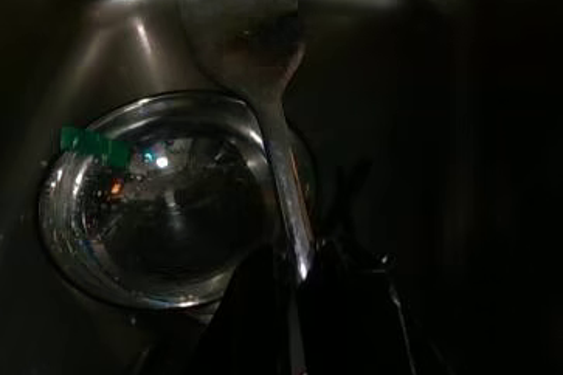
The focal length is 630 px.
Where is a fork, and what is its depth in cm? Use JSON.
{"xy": [242, 16], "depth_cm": 12.8}
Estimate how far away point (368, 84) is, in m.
0.419
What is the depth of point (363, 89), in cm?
41.7
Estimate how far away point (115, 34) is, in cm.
48.4
